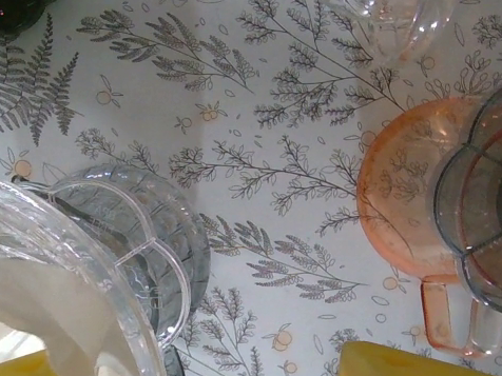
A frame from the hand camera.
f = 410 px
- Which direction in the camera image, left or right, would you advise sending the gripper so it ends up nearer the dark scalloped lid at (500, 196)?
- Right.
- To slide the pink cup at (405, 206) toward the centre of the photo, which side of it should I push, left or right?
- Right.
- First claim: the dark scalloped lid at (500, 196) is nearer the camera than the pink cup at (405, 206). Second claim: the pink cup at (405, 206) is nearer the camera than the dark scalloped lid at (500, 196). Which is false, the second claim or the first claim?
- The second claim.
